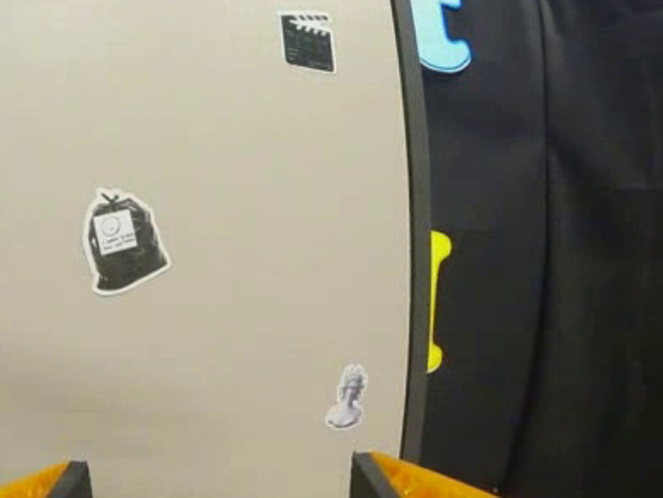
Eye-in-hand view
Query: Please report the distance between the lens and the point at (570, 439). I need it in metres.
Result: 0.527 metres
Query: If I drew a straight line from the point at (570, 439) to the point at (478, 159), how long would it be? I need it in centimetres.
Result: 35.1 centimetres
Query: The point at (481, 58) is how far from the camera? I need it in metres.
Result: 0.569 metres
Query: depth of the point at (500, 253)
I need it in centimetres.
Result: 56.9 centimetres
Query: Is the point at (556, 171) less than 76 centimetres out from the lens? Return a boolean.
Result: True
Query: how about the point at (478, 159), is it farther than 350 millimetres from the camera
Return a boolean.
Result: True
